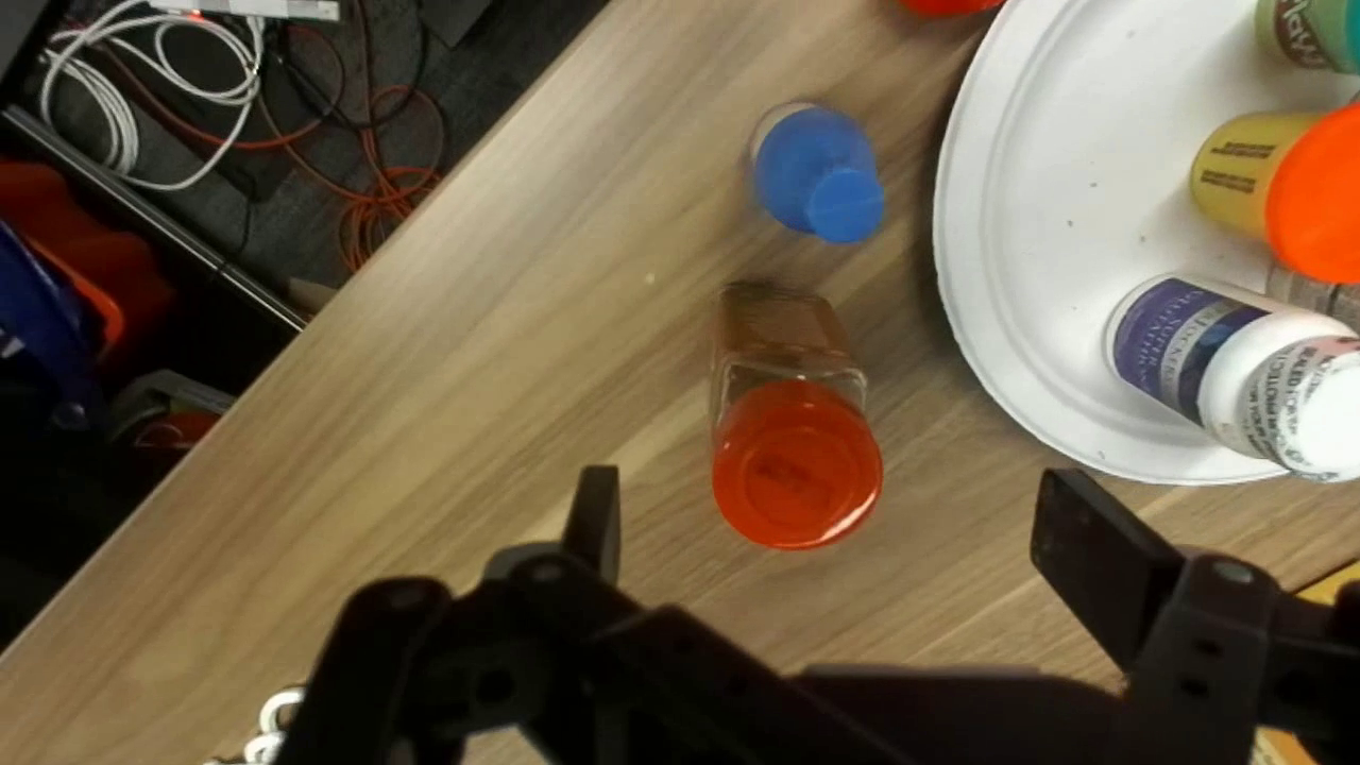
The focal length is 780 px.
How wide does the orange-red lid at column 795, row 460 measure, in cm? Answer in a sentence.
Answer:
The orange-red lid at column 795, row 460 is roughly 4 cm across.
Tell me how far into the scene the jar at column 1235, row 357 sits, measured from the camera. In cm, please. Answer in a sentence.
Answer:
Looking through the camera, the jar at column 1235, row 357 is about 23 cm away.
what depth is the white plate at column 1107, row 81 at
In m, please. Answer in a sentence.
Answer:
The distance from the camera to the white plate at column 1107, row 81 is 0.26 m.
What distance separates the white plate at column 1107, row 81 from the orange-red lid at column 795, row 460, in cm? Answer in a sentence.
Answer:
The distance from the white plate at column 1107, row 81 to the orange-red lid at column 795, row 460 is 17 cm.
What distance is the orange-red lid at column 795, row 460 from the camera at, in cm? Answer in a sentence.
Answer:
Seen from the camera, the orange-red lid at column 795, row 460 lies at a depth of 20 cm.
